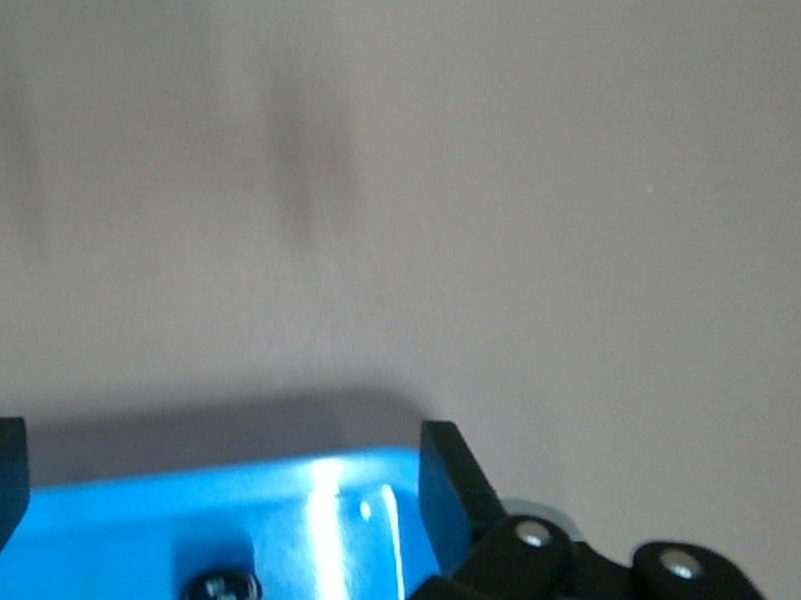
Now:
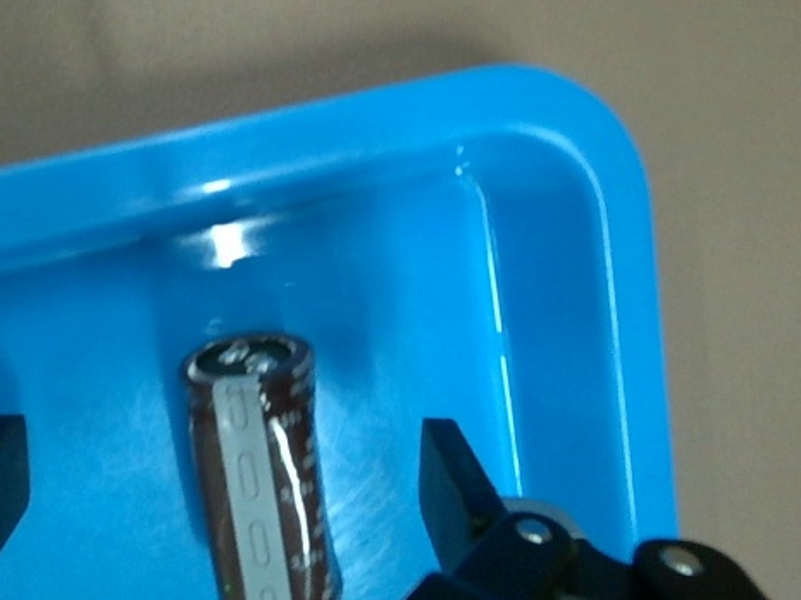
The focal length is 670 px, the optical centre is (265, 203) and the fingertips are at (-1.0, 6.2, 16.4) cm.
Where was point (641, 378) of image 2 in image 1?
out of view
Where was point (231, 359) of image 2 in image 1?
[212, 591]
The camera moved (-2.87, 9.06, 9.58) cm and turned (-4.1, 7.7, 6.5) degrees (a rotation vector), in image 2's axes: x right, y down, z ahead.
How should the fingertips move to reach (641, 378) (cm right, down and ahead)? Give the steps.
Match in image 1: out of view, so can't triangulate
Depth ~ 15.3 cm
Right of the camera = (x - centre x) * depth / focal length = (641 - 265) * 15.3 / 670 = 8.6 cm
Down from the camera = (y - centre y) * depth / focal length = (378 - 203) * 15.3 / 670 = 4.0 cm
Offset = (right, down, depth) - fingertips = (8.6, 4.0, 15.3) - (-1.0, 6.2, 16.4) = (9.6, -2.2, -1.1) cm
Is that point where the fingertips would close? no
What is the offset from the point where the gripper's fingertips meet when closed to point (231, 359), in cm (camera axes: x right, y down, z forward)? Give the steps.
Match in image 1: (212, 591)
Lens distortion: small
With the camera's turn undone = (212, 591) rotated by (4.1, -7.7, -6.5) degrees = (165, 543)
Disparity in y = 543 - 359 = 184 px
Pixels from centre = 543 - 203 = 340 px
Depth = (focal length * move down - pixels from centre * move ahead) / disparity = (670 * 9.06 - 340 * 9.58) / 184 = (6070.2 - 3257.2) / 184 = 2813 / 184 = 15.3 cm
Right of the camera = (x - centre x) * depth / focal length = (231 - 265) * 15.3 / 670 = -0.8 cm
Down from the camera = (y - centre y) * depth / focal length = (359 - 203) * 15.3 / 670 = 3.6 cm
Offset = (right, down, depth) - fingertips = (-0.8, 3.6, 15.3) - (-1.0, 6.2, 16.4) = (0.2, -2.6, -1.1) cm
Is that point where the fingertips would close? no
